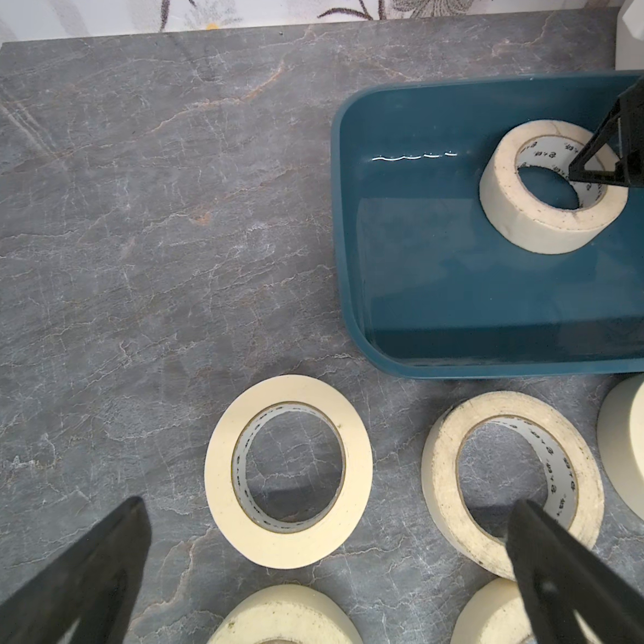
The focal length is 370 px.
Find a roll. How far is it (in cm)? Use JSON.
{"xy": [279, 544], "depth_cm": 23.7}
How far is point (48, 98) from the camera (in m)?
0.43
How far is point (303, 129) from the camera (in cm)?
40.6
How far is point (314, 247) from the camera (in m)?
0.35
